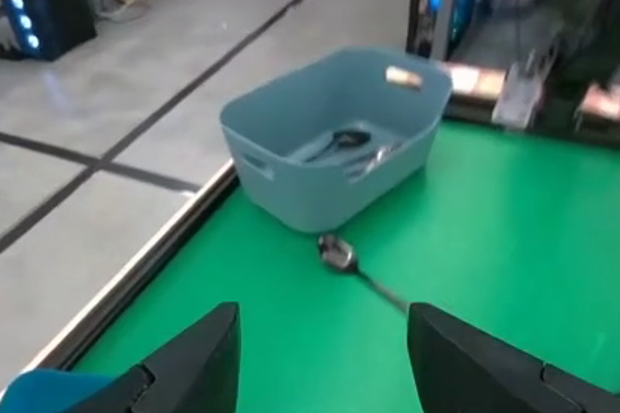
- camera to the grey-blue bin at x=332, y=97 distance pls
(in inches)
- 27.5 inches
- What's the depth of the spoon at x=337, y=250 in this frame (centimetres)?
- 53.6 centimetres
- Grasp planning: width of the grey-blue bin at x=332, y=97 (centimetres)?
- 28.8 centimetres
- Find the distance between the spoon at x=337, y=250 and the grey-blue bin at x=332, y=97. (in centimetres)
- 27.2 centimetres
